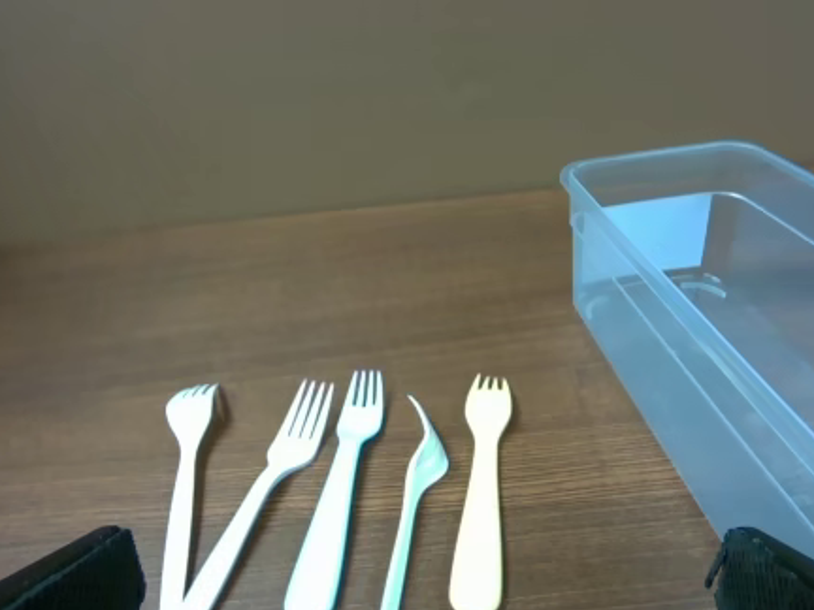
Q: The white fork at pixel <311, 593> — left of the gripper or not?
A: Yes.
Q: Quick check: fingertips to the white fork at pixel <311, 593>, along the approach axis, how far in m?
A: The axial distance from the jaws to the white fork at pixel <311, 593> is 0.120 m.
